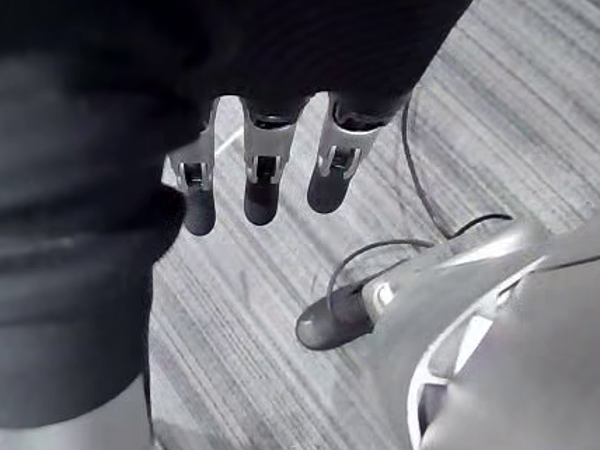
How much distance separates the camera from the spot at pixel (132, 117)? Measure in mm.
46 mm.
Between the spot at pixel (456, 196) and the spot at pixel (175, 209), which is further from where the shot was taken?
The spot at pixel (456, 196).
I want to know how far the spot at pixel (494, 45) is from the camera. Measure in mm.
599 mm.
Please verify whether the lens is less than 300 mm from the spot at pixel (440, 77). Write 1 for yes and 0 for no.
0
